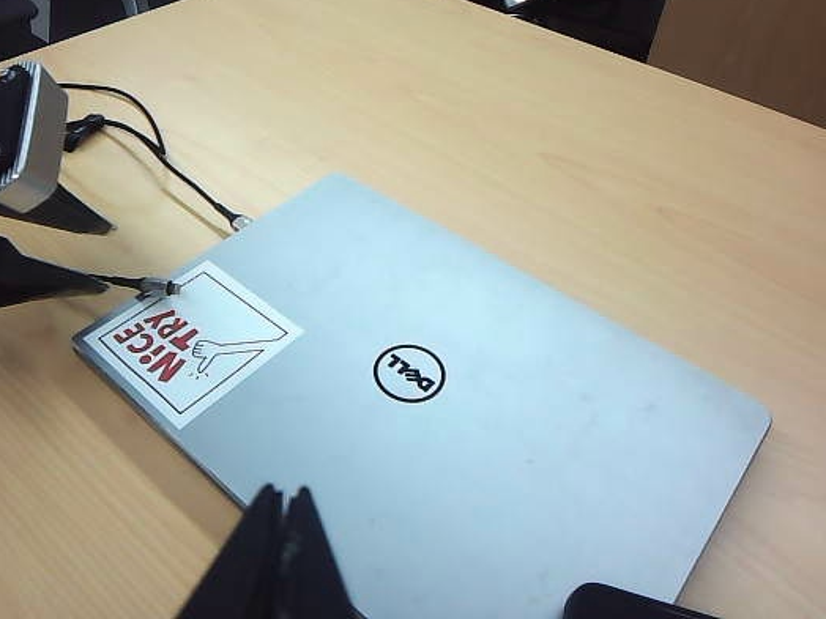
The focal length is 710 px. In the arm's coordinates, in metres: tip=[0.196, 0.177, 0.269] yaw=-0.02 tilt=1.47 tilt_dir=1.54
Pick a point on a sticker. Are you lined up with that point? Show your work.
Sticker: pixel (191, 341)
Spot straight below the gripper: below the picture
Offset right in the picture ≈ -0.077 m
Offset up in the picture ≈ 0.238 m
Picture right, in the arm's axes = (cos(yaw), sin(yaw)) = (cos(-0.02), sin(-0.02)) = (1.000, -0.020)
Picture up, in the arm's axes = (-sin(yaw), cos(yaw)) = (0.020, 1.000)
Move = offset right × picture right + offset up × picture up = -0.077 × (1.000, -0.020) + 0.238 × (0.020, 1.000) = (-0.072, 0.240) m
New position = tip + move = (0.196, 0.177) + (-0.072, 0.240) = (0.124, 0.417) m
Distance to move = √((-0.072)² + 0.240²) = 0.251 m
Lined up (within 0.02 m)? 0.251 ≥ 0.02, so no
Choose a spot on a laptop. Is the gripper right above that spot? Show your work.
Laptop: pixel (473, 381)
Spot straight below the gripper: below the picture
Offset right in the picture ≈ 0.085 m
Offset up in the picture ≈ 0.216 m
Picture right, in the arm's axes = (cos(yaw), sin(yaw)) = (cos(-0.02), sin(-0.02)) = (1.000, -0.020)
Picture up, in the arm's axes = (-sin(yaw), cos(yaw)) = (0.020, 1.000)
Move = offset right × picture right + offset up × picture up = 0.085 × (1.000, -0.020) + 0.216 × (0.020, 1.000) = (0.089, 0.214) m
New position = tip + move = (0.196, 0.177) + (0.089, 0.214) = (0.285, 0.391) m
Distance to move = √(0.089² + 0.214²) = 0.232 m
Lined up (within 0.02 m)? 0.232 ≥ 0.02, so no
